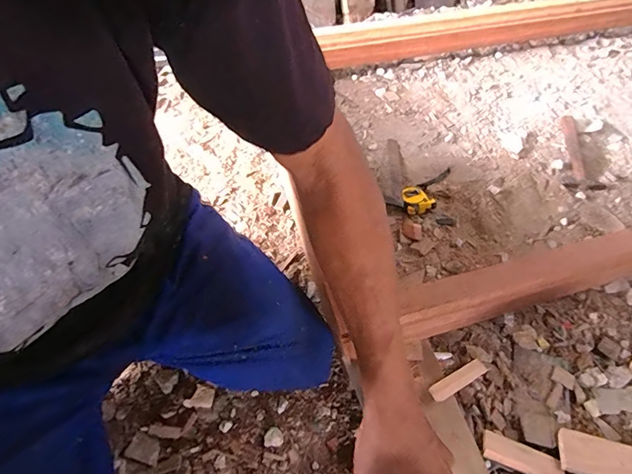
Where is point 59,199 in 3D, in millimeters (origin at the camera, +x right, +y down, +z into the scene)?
(-149, -22, 242)

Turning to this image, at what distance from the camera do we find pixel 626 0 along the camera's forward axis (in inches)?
48.76

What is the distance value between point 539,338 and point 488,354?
104mm

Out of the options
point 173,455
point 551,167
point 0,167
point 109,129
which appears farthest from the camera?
point 551,167

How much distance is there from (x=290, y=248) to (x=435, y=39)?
795 millimetres

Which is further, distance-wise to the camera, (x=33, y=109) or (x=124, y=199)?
(x=124, y=199)

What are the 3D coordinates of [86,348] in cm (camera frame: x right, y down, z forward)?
(-25.4, 12.5, 45.7)

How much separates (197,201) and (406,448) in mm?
402

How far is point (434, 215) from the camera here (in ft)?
2.792

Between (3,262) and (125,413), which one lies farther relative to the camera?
(125,413)

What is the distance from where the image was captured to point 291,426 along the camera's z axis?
598mm

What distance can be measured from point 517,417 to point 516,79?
3.451 feet

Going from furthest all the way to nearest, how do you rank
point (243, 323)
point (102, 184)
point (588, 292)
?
point (588, 292) → point (243, 323) → point (102, 184)

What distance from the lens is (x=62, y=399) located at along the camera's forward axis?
0.441 m

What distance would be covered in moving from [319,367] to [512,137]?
0.825 metres

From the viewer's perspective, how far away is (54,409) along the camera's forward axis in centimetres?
43.7

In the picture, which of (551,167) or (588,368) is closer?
(588,368)

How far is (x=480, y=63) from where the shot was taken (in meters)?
1.241

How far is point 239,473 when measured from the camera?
564mm

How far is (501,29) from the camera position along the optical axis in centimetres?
117.9

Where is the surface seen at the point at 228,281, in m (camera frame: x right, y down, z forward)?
(-0.116, 0.061, 0.537)

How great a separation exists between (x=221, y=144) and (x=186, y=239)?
58.6 centimetres

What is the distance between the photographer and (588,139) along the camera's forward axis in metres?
1.007
